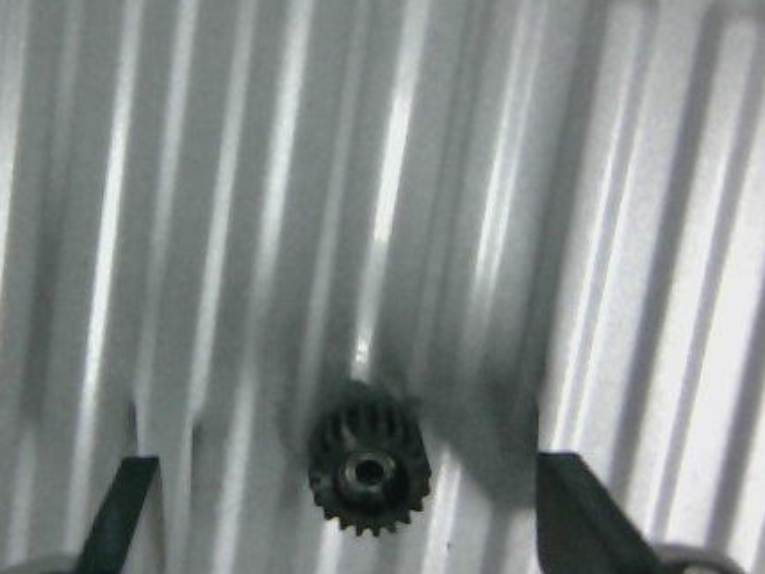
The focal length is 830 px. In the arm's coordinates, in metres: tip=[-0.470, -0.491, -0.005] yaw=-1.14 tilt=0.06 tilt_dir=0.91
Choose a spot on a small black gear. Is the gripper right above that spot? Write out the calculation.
Small black gear: at (371, 469)
Going straight down, the gripper lands at: (347, 493)
Offset right in the image ≈ 0.004 m
Offset up in the image ≈ 0.007 m
Image right, in the arm's axes = (cos(yaw), sin(yaw)) = (cos(-1.14), sin(-1.14)) = (0.418, -0.909)
Image up, in the arm's axes = (-sin(yaw), cos(yaw)) = (0.909, 0.418)
Move = offset right × image right + offset up × image up = 0.004 × (0.418, -0.909) + 0.007 × (0.909, 0.418) = (0.008, -0.001) m
Goal = tip + move = (-0.470, -0.491) + (0.008, -0.001) = (-0.462, -0.492) m
Distance to move = √(0.008² + (-0.001)²) = 0.008 m
Lined up (within 0.02 m)? 0.008 < 0.02, so yes
